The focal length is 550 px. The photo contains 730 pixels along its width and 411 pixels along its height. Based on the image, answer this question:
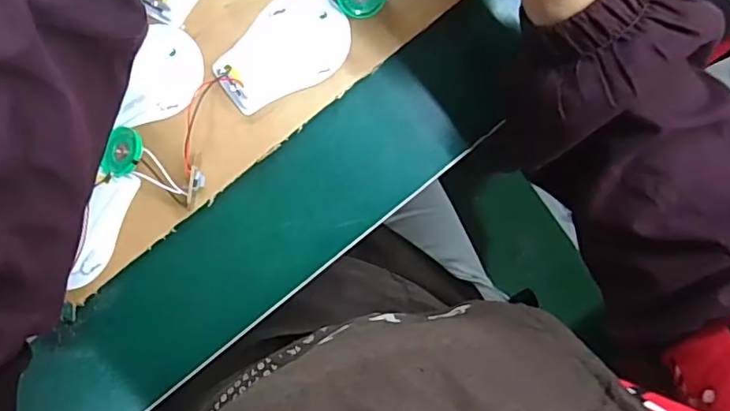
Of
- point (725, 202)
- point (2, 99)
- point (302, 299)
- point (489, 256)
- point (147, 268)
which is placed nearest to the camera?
point (2, 99)

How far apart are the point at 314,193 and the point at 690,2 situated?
0.673ft

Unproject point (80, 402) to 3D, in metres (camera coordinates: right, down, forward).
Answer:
(-0.171, 0.118, 0.321)

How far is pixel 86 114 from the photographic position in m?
0.234

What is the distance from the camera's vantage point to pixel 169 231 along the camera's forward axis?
31.2 centimetres

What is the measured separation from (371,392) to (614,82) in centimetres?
16.6

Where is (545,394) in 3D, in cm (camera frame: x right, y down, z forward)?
(7.1, 7.5, 23.4)

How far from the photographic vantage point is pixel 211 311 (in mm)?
327

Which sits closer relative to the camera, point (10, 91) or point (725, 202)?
point (10, 91)

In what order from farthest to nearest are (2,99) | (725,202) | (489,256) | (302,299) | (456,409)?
(489,256), (302,299), (725,202), (456,409), (2,99)

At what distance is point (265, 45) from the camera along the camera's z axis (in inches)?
12.00

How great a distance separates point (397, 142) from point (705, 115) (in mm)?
152

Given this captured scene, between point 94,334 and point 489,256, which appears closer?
point 94,334

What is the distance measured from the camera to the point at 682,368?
0.312m

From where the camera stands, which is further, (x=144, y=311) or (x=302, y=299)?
(x=302, y=299)

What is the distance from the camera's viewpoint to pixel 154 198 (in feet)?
1.007

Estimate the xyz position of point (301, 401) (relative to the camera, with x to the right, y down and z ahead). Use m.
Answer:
(-0.027, 0.081, 0.231)

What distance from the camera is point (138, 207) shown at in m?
0.308

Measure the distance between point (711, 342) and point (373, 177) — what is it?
0.191 metres

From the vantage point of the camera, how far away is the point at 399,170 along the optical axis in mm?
336

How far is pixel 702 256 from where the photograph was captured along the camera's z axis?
285 mm

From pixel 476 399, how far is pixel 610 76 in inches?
5.77

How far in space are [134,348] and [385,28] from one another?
0.241 meters
